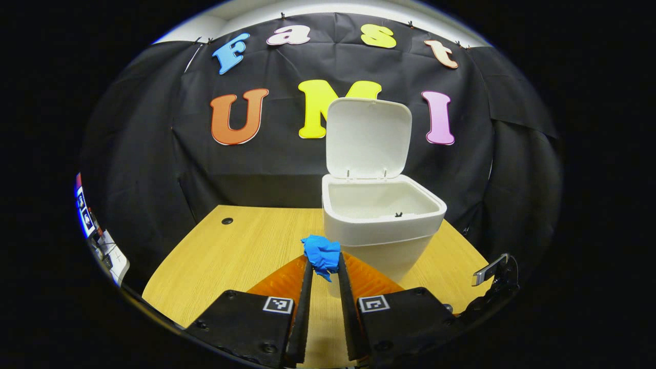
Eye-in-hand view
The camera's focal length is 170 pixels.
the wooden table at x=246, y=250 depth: 17 in.
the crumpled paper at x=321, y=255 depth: 5 in.
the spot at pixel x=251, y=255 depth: 17 in.
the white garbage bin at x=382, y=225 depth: 7 in.
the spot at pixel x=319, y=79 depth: 21 in.
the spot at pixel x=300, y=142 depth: 26 in.
